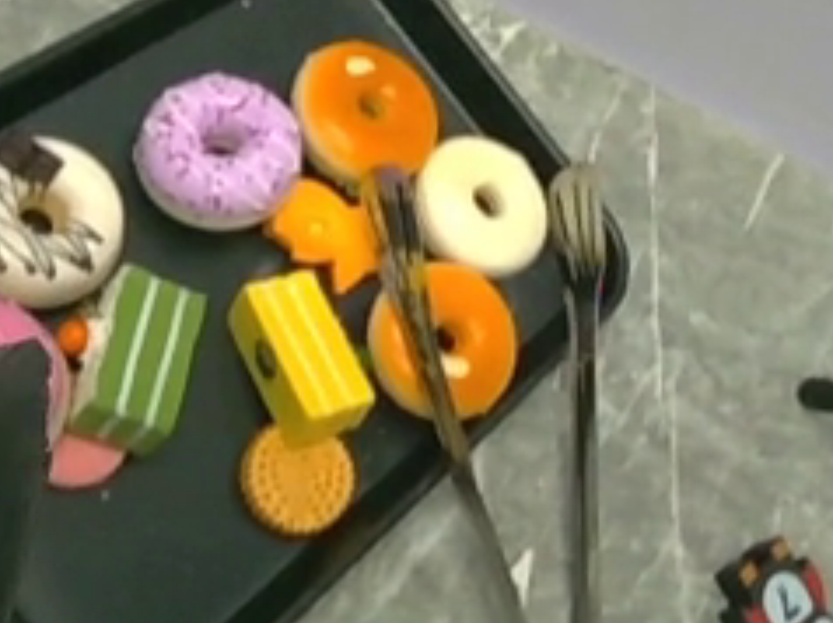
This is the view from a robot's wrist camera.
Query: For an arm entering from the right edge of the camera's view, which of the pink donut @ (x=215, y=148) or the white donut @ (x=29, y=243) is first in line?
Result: the pink donut
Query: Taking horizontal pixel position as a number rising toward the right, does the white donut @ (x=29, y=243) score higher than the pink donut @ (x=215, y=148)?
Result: no
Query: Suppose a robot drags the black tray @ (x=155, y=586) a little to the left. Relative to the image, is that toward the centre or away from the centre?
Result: away from the centre
